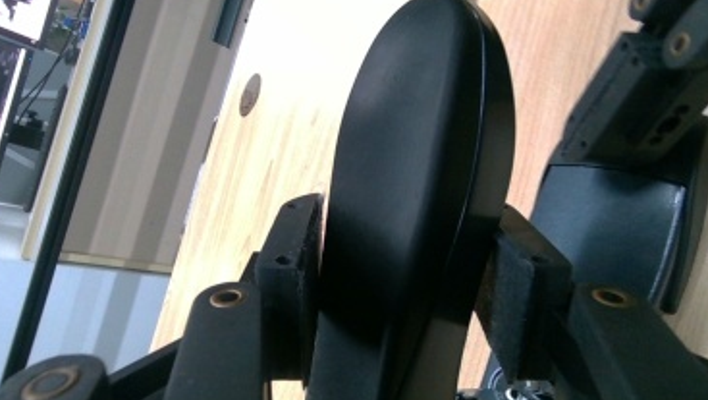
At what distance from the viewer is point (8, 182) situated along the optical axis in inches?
64.88

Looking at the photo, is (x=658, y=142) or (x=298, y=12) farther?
(x=298, y=12)

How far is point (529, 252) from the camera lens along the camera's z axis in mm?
74

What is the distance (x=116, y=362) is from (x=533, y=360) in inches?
62.87

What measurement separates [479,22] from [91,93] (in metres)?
1.133

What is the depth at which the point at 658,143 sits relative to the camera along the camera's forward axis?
0.119 metres

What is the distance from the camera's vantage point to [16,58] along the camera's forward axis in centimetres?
143.4

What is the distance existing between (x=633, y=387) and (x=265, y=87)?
423 millimetres

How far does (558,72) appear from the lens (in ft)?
0.595

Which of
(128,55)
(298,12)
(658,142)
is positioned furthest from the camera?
(128,55)

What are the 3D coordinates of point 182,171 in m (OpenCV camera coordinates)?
(-0.596, -0.100, 1.447)

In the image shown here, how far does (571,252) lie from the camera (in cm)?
14.6

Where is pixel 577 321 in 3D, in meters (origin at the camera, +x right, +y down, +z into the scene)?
(0.035, 0.019, 0.064)

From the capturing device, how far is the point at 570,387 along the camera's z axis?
6.5 cm

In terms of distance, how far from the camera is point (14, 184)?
1.660 m

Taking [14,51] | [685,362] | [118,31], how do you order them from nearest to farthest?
[685,362] < [118,31] < [14,51]

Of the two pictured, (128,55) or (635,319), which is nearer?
(635,319)

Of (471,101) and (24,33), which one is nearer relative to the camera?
(471,101)

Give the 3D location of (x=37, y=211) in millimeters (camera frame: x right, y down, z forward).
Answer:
(-916, 34, 1193)

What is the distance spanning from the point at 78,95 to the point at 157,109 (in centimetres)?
24.6

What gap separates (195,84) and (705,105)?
4.934ft

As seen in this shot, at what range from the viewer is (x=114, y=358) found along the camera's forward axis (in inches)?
53.09

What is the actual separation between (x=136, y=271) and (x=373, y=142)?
1495mm
